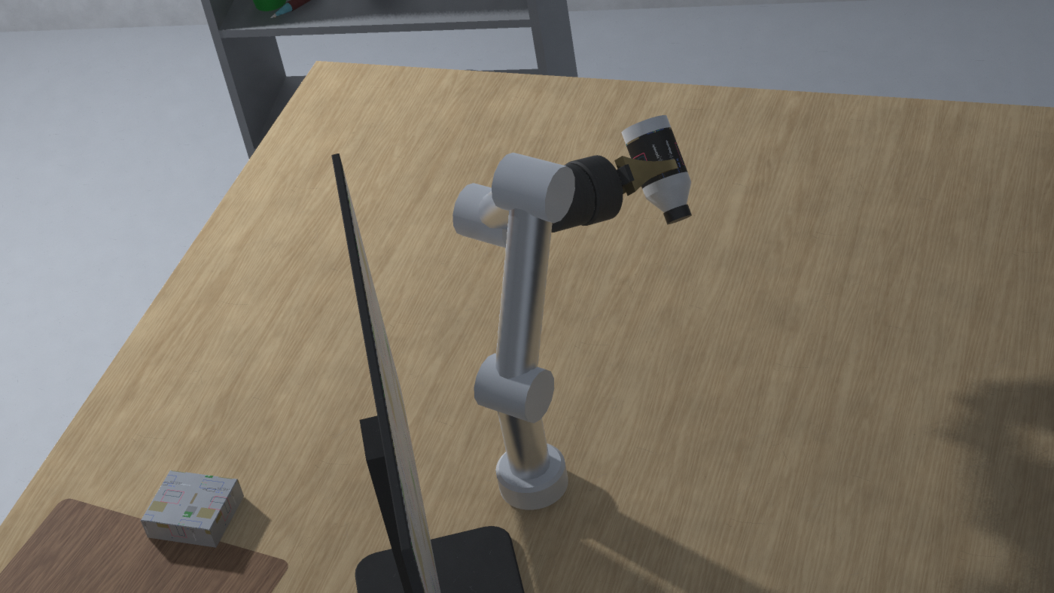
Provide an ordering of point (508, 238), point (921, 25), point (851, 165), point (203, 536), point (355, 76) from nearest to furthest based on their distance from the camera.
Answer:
point (508, 238) < point (203, 536) < point (851, 165) < point (355, 76) < point (921, 25)

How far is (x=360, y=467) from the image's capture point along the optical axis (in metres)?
2.02

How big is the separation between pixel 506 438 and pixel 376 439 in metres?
0.27

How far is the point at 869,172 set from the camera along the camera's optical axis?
2.29m

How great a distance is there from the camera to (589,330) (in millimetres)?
2135

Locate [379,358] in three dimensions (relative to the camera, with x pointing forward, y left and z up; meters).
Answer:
(1.565, 0.130, -0.055)

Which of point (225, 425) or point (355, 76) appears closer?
point (225, 425)

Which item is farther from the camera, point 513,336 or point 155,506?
point 155,506

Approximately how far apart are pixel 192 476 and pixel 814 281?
767 mm

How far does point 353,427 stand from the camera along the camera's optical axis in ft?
6.79

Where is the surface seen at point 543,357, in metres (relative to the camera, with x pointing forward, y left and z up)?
(2.112, -0.020, -0.072)

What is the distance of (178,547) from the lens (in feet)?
6.44

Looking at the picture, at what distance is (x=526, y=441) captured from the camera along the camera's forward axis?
1881mm

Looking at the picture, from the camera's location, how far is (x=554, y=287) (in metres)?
2.20

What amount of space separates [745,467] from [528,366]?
28.2 centimetres

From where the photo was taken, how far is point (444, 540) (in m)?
1.90

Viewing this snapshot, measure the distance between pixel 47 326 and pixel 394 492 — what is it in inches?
95.77
